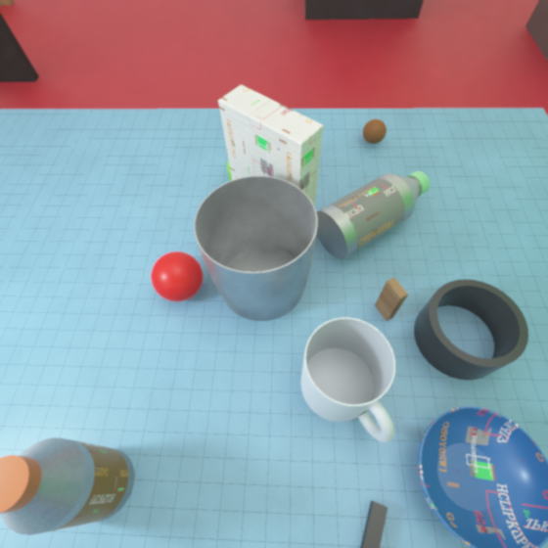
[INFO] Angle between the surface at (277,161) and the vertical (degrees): 0°
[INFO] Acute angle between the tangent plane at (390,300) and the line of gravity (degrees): 0°
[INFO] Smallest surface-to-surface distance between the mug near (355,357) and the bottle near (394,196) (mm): 103mm
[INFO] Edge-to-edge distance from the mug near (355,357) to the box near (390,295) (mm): 54mm
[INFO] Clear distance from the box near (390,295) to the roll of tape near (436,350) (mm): 23mm
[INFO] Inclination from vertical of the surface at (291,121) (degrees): 90°
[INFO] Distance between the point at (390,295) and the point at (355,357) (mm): 74mm
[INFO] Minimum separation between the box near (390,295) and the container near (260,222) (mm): 77mm
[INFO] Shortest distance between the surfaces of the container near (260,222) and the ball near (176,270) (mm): 12mm
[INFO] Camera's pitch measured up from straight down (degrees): 31°
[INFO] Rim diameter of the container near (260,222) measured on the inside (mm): 111mm
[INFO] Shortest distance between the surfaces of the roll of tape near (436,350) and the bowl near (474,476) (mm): 34mm
